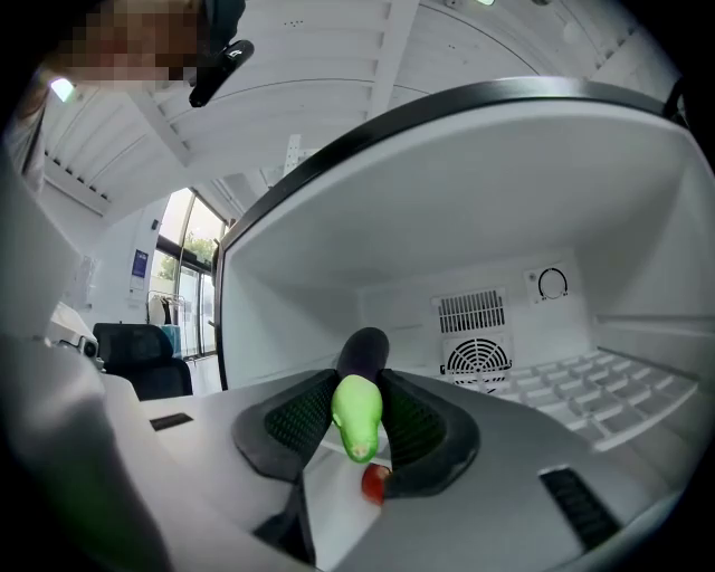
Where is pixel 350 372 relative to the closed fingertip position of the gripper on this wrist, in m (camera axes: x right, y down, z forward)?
(0.002, 0.001, -0.007)

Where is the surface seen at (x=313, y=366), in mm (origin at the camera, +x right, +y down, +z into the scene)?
(-52, 94, 183)

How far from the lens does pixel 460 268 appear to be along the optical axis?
0.679ft

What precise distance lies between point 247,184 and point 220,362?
5.44m

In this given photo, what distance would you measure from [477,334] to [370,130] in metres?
0.24

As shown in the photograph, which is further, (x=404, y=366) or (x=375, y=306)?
(x=375, y=306)

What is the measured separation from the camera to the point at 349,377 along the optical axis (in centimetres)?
9.6

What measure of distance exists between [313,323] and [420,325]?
0.490 feet

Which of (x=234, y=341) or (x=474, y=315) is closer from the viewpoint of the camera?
(x=234, y=341)

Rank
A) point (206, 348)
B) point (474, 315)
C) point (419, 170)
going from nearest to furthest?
point (419, 170) < point (474, 315) < point (206, 348)

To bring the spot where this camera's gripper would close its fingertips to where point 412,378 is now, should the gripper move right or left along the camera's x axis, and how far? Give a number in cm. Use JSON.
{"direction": "right", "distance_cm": 3.8}

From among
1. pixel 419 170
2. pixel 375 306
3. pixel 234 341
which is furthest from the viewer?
pixel 375 306

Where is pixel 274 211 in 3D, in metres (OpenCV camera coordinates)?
(-0.050, -0.044, 0.089)

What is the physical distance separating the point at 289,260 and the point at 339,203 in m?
0.07

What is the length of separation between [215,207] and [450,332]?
6.35 m

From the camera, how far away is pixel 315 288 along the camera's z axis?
0.20 meters

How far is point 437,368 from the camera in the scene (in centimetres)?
21.0

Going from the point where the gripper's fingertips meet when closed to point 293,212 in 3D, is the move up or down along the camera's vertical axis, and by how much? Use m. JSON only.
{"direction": "up", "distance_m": 0.093}

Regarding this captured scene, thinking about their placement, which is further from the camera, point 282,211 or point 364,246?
point 364,246

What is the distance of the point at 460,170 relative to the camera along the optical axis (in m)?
0.06

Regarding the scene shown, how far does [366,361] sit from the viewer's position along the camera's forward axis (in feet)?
0.35

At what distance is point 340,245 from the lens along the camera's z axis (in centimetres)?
11.8

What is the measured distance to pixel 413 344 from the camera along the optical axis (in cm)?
23.4

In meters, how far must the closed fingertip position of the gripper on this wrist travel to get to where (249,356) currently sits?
0.09

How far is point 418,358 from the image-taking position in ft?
0.74

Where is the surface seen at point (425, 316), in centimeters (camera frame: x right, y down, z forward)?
(9.6, 4.4, 23.1)

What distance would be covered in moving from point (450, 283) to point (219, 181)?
5.59m
